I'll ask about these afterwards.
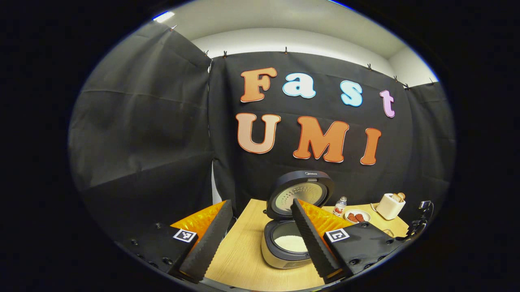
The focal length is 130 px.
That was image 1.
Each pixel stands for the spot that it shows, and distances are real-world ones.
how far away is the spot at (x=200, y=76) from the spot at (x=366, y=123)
1.348m.

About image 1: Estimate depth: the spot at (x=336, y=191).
0.809m.

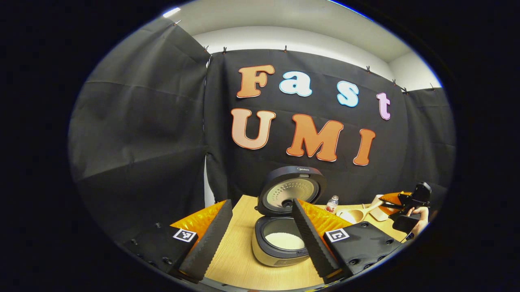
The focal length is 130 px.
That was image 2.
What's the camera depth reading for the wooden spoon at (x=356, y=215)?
0.572m.

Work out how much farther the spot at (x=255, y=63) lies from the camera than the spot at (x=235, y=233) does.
0.346m.

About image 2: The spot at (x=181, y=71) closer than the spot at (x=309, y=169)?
No.

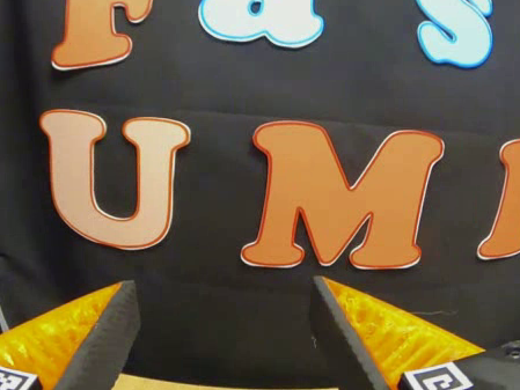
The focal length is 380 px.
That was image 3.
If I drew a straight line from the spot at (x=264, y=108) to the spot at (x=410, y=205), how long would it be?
0.357m.

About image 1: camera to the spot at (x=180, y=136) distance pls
0.699m.

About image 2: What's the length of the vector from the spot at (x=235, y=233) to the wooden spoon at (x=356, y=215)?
0.767m.

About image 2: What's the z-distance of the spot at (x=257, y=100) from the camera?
0.868m.

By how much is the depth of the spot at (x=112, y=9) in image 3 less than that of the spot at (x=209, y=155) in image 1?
0.370m.

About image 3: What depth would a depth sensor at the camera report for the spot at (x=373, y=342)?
0.108m.

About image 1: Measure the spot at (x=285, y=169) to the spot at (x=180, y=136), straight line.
0.747m.

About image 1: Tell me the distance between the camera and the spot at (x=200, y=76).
0.813m.

